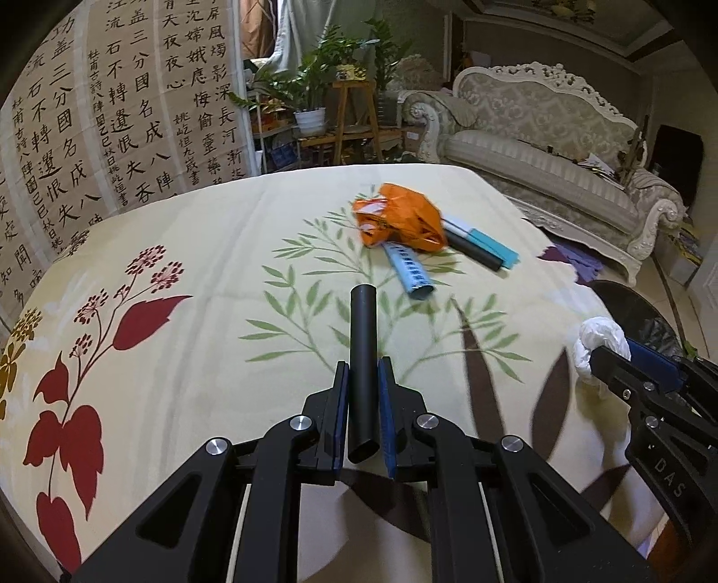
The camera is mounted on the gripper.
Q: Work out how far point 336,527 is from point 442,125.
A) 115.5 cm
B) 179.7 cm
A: B
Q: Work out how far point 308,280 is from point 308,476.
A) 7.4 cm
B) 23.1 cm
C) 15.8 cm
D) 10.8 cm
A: C
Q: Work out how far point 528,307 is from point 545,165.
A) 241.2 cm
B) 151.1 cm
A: B
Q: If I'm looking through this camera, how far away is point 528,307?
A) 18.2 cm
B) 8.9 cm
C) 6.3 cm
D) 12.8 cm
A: A
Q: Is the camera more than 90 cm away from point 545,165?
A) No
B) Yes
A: B
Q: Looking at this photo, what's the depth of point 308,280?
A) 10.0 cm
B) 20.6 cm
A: B
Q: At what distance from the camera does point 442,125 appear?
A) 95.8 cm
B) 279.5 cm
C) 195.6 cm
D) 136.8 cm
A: D
